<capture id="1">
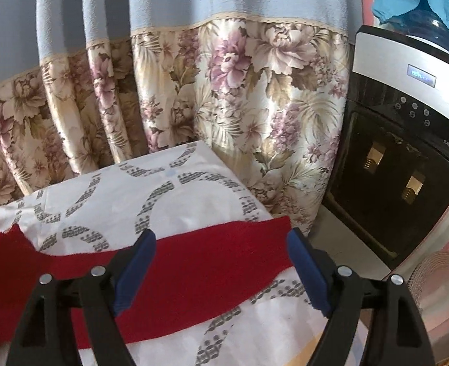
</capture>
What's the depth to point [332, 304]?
Point [332, 304] sits about 0.060 m away.

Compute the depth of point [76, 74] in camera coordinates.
Roughly 0.347 m from the viewpoint.

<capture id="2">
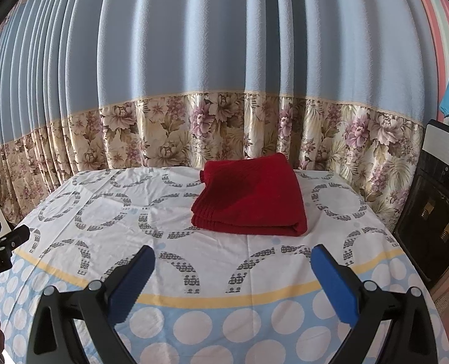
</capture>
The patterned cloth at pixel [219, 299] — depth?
Somewhere near 0.223 m.

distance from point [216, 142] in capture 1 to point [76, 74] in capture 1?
Looks like 0.401 m.

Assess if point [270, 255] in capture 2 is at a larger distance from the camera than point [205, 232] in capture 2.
no

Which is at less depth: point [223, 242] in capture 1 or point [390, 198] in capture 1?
The closer one is point [223, 242] in capture 1.

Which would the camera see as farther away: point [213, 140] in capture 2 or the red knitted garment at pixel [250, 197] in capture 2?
It would be point [213, 140] in capture 2.

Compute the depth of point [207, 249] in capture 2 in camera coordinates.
Maybe 0.311 m.

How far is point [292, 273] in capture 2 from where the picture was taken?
About 0.255 m.

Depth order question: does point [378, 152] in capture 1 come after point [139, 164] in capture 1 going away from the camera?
yes

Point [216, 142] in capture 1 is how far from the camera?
Around 0.436 m.

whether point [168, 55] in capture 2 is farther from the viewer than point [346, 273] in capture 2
yes

